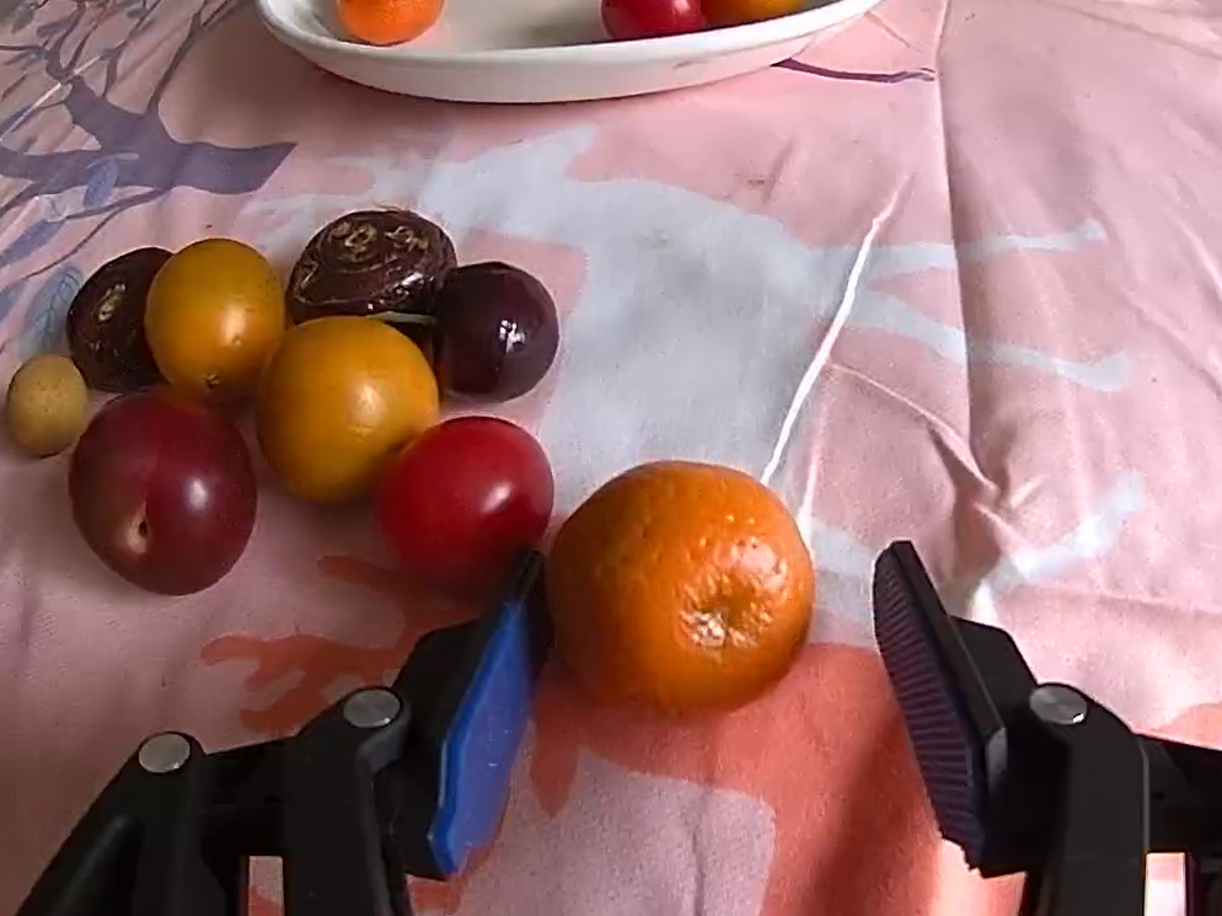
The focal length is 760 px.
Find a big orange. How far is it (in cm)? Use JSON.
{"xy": [681, 585], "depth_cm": 10.2}
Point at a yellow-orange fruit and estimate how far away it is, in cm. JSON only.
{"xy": [346, 407], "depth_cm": 12.2}
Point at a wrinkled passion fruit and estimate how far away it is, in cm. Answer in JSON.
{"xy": [374, 266], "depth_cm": 15.2}
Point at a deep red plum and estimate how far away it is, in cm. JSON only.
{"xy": [161, 491], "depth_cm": 10.6}
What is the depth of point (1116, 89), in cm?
24.9
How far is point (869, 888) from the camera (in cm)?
9.9
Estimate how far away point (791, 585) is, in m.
0.109
